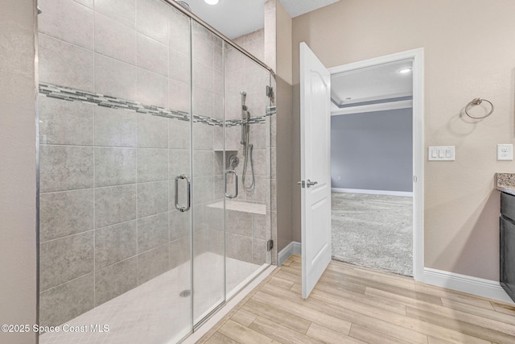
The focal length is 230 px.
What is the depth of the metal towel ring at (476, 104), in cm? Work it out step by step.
Opposite edges: (463, 109), (494, 109)
True span ≈ 24.1 cm
Apparent span = 494 - 463 = 31 px
Distance = focal length * true span / apparent span = 230 * 24.1 / 31 = 178.8 cm
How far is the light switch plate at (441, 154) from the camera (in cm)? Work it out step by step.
Opposite edges: (427, 153), (455, 153)
True span ≈ 22.9 cm
Apparent span = 455 - 427 = 28 px
Distance = focal length * true span / apparent span = 230 * 22.9 / 28 = 188.1 cm
